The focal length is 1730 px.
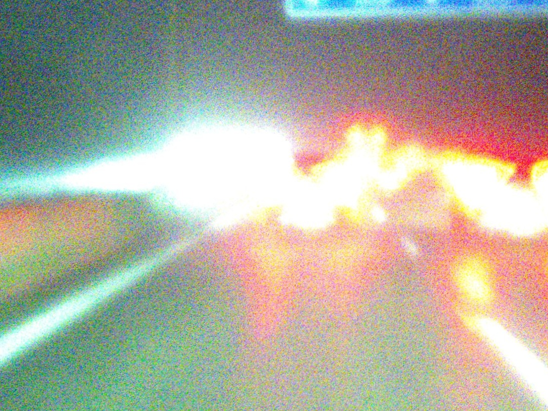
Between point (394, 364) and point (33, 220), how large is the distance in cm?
909

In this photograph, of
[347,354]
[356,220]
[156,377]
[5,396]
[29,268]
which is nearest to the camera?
[5,396]

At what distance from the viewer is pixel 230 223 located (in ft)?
97.7

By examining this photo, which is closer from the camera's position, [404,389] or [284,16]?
[404,389]

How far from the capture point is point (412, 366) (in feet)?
41.3

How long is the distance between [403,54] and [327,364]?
41.9 m

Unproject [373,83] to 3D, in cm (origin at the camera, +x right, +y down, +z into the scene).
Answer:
(310, -378, 5385)

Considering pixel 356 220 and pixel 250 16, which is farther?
pixel 250 16

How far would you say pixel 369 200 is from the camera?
29.7 meters

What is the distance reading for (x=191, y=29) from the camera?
5411 centimetres

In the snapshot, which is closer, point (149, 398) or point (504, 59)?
point (149, 398)

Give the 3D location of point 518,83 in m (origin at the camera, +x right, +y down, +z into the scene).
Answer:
(7.64, -3.80, 53.83)

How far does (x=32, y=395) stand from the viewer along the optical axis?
10878 millimetres

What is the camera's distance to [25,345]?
13.9m

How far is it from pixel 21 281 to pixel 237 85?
35313mm

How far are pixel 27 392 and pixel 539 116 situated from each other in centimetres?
4426

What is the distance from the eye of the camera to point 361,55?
53858mm

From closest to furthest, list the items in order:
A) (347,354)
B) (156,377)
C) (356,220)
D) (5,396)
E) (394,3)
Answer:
1. (5,396)
2. (156,377)
3. (347,354)
4. (356,220)
5. (394,3)

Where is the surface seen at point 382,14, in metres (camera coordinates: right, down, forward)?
(3.37, -5.90, 53.66)

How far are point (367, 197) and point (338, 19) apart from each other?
2466 cm

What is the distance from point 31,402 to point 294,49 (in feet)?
143

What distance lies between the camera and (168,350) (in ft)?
45.4

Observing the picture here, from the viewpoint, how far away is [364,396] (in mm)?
11166
